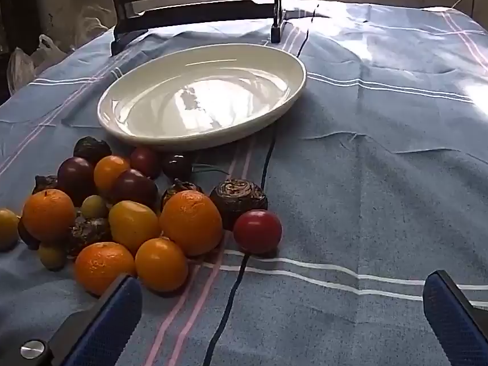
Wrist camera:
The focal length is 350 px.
If the dark brown fruit near (x=132, y=186) and the red tomato near (x=258, y=229) are sorted by x with reverse=False, which ends up last, the dark brown fruit near (x=132, y=186) or the red tomato near (x=258, y=229)? the red tomato
If the photo were rotated 90 degrees clockwise, would the dark brown fruit near (x=132, y=186) appear above or below the red tomato near (x=258, y=229)? above
